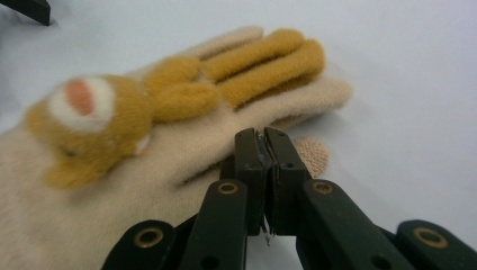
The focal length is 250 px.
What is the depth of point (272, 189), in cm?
7.7
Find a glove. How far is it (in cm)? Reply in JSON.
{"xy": [65, 224], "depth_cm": 8.9}
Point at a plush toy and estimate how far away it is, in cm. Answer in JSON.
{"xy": [91, 120], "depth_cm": 8.4}
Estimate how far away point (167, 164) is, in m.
0.088
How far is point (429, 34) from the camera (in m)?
0.169
